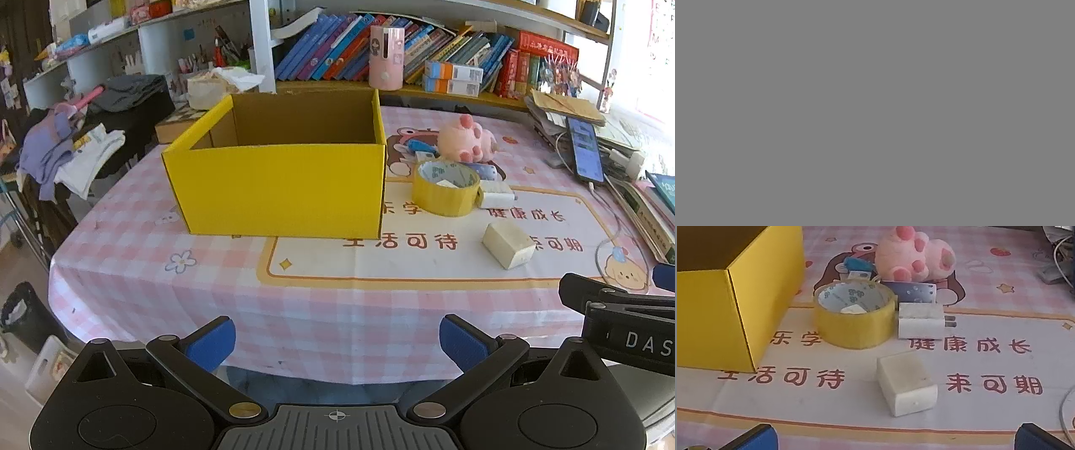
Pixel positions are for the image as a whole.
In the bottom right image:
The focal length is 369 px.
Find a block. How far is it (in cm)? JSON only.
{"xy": [906, 384], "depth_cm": 31.8}
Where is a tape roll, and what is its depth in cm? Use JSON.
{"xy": [854, 318], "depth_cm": 37.7}
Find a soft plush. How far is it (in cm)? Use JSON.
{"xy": [914, 254], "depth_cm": 46.6}
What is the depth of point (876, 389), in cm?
34.5
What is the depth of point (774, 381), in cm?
35.1
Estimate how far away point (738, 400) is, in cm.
32.8
